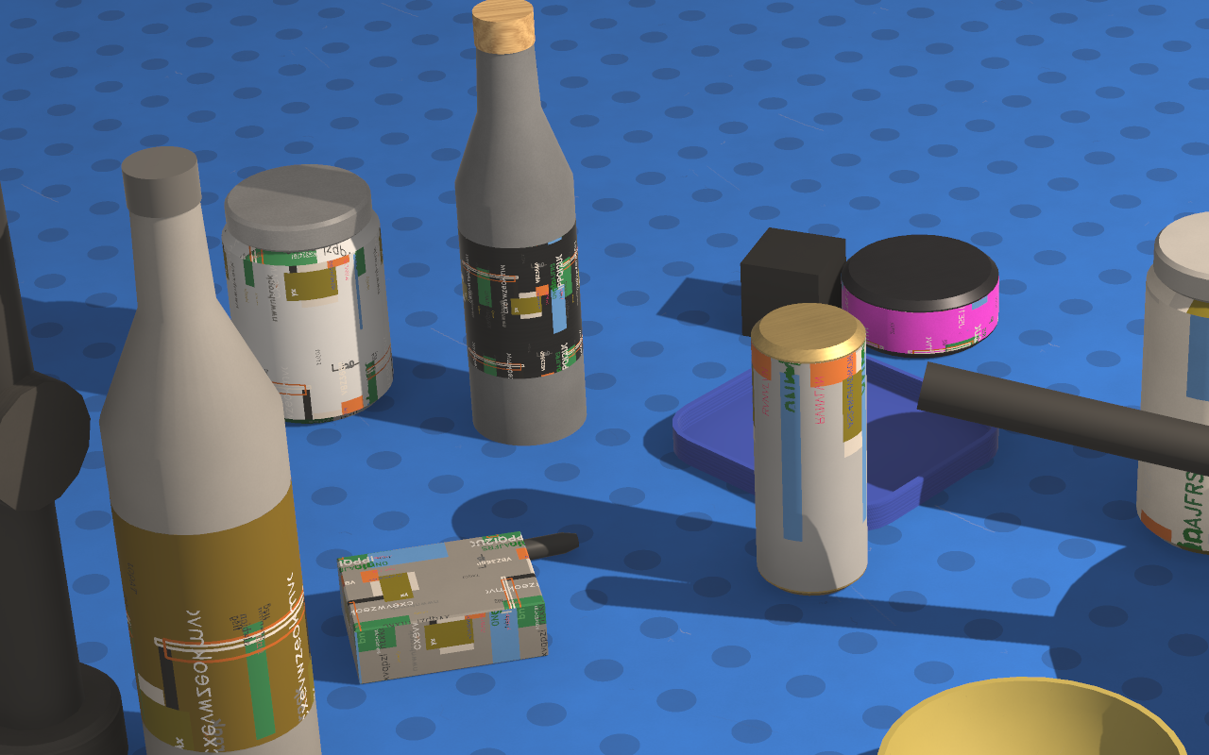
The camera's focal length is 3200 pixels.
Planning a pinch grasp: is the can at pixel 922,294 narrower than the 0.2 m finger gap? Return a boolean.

true

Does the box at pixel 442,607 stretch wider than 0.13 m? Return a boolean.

false

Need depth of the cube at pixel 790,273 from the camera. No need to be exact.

about 1.7 m

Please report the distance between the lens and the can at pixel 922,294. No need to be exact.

about 1.7 m

